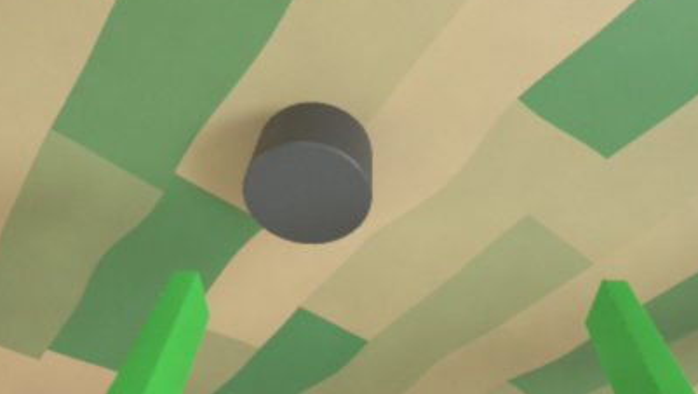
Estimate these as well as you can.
Prompt: Give me the range from the camera to the cylinder located at (310,175). No need to be exact.
Response: 153 mm

Prompt: For pixel (218,39) and pixel (669,197), whose distance to the camera is larger?
Response: Pixel (669,197)

Prompt: Tell me how far into the scene pixel (641,152) sits, measured from the camera. No need to be exact.
Response: 175 mm

Prompt: How far off is pixel (641,152) from the cylinder located at (310,175)? No need to be exact.
Response: 125 mm

Prompt: How far is pixel (4,335) from me, looking through this camera? No need to be exact.
Response: 254 mm

Prompt: What depth does the camera see pixel (190,40) at? No need to be exact.
Response: 157 mm

Prompt: depth from camera for pixel (383,70)
No need to be exact.
Response: 160 mm

Prompt: how far away is pixel (216,225) from the camera in this shot
No need to be exact.
Response: 205 mm

